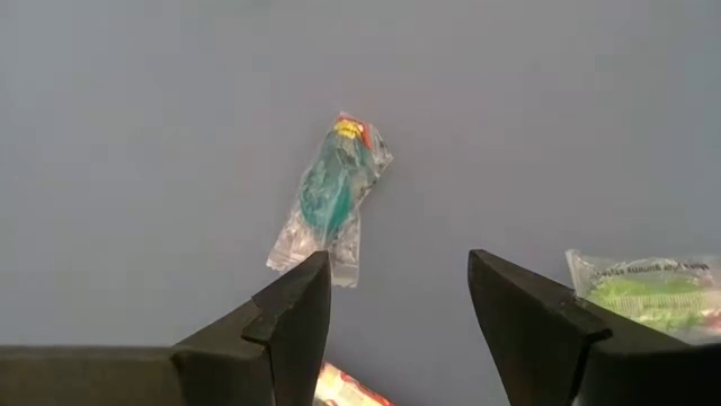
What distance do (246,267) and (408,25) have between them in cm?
13.2

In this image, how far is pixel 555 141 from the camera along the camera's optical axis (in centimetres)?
16.1

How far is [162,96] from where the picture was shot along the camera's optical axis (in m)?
0.160

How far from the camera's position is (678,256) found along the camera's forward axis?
5.95 inches

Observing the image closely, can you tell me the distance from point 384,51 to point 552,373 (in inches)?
5.78

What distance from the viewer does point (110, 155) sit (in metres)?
0.154

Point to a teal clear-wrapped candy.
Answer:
(331,192)

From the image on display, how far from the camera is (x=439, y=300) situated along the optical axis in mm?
145

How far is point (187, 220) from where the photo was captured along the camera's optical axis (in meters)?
0.149

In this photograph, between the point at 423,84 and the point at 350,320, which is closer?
the point at 350,320

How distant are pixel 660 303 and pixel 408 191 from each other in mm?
104

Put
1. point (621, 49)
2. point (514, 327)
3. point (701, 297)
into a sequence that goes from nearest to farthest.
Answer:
point (514, 327) < point (701, 297) < point (621, 49)

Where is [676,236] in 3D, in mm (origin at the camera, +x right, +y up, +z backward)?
(133, -13, -153)

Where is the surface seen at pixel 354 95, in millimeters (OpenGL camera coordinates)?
(-4, 50, -163)

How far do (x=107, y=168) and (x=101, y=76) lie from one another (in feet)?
0.146

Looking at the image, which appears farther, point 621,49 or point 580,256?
point 621,49

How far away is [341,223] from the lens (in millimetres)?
143

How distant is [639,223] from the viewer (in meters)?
0.154
